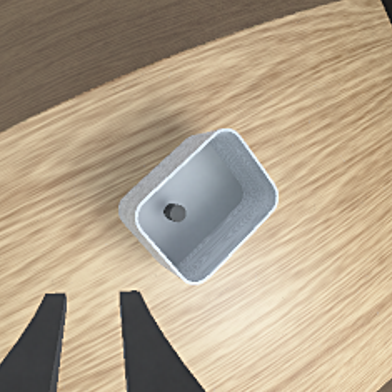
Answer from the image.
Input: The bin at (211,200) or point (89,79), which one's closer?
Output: the bin at (211,200)
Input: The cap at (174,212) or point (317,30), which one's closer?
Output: the cap at (174,212)
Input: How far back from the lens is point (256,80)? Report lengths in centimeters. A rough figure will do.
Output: About 49cm from the camera.
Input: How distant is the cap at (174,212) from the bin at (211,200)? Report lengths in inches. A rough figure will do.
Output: Straight line: 2in.
